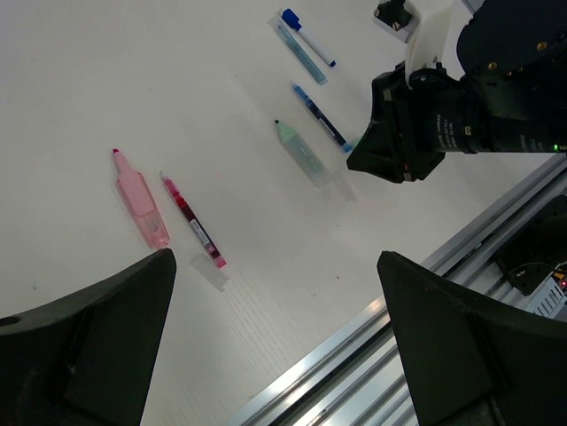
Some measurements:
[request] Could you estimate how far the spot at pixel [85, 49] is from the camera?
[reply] Around 39.2cm
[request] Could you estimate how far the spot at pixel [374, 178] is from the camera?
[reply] Around 45.8cm
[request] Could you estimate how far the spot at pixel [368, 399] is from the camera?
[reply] Around 37.0cm
